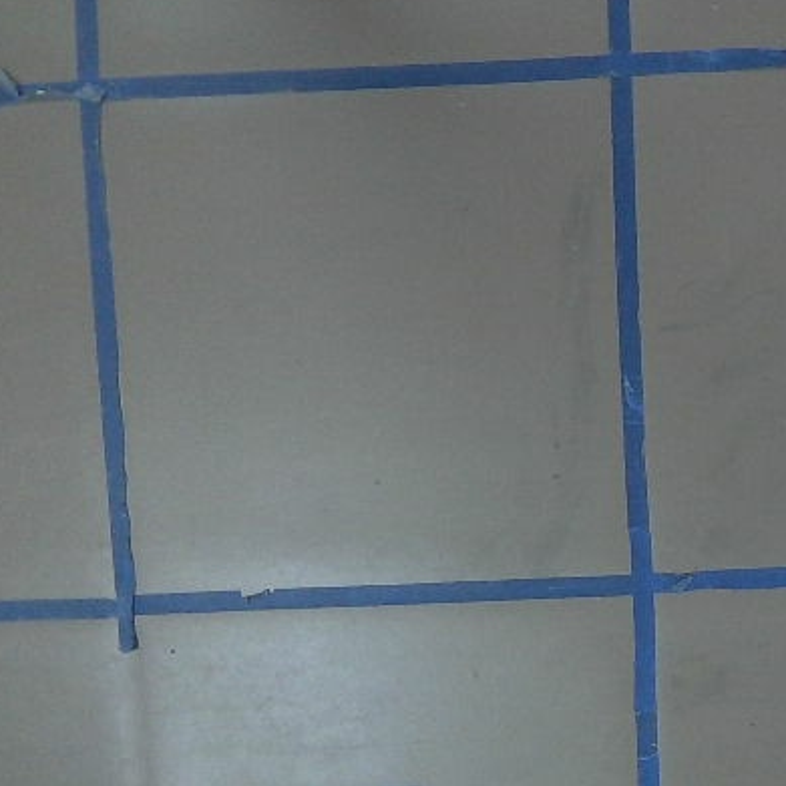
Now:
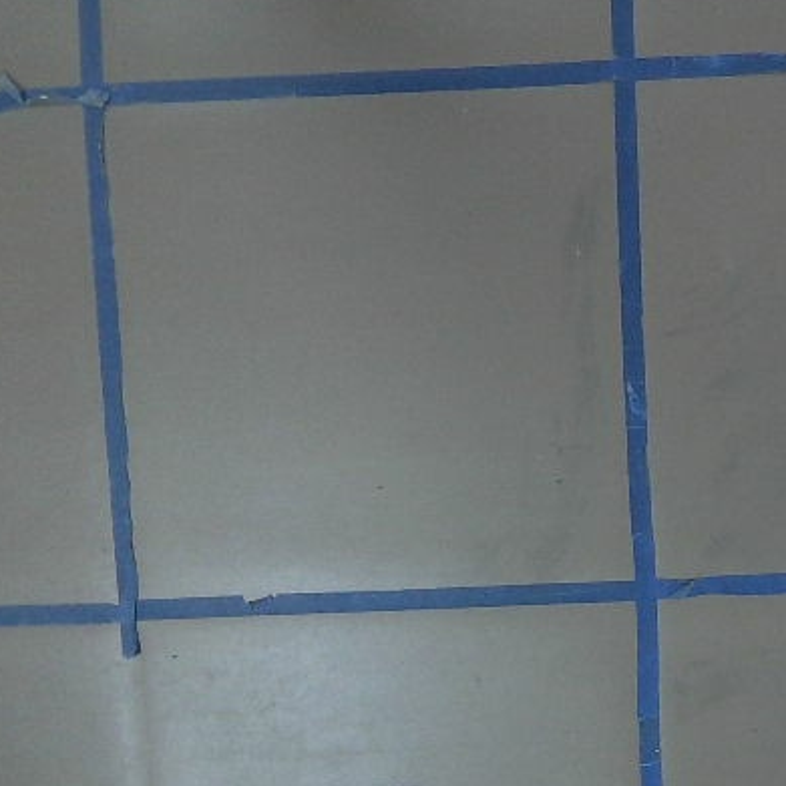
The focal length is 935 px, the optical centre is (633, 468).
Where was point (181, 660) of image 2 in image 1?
[179, 655]
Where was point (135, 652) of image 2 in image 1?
[133, 647]
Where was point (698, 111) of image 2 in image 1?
[695, 106]
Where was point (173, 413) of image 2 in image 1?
[171, 408]
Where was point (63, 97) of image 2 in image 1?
[60, 92]
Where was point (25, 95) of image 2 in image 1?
[21, 90]
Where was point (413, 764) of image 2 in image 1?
[411, 759]
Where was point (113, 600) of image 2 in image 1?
[110, 595]
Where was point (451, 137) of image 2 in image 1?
[448, 132]
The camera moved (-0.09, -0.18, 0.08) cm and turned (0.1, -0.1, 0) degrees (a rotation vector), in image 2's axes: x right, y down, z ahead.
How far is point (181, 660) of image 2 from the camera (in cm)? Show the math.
In image 1: (179, 655)
Lens distortion: small
Corrected for the turn = (179, 655) rotated by (-0.1, 0.1, 0) degrees = (181, 657)
Shift in y = 657 − 660 = -3 px, too small to triangulate
Estimated depth ≈ 44.7 cm
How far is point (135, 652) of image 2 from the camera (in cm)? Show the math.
In image 1: (133, 647)
Lens distortion: small
Corrected for the turn = (133, 647) rotated by (-0.1, 0.1, 0) degrees = (135, 649)
Shift in y = 649 − 652 = -3 px, too small to triangulate
Estimated depth ≈ 44.7 cm
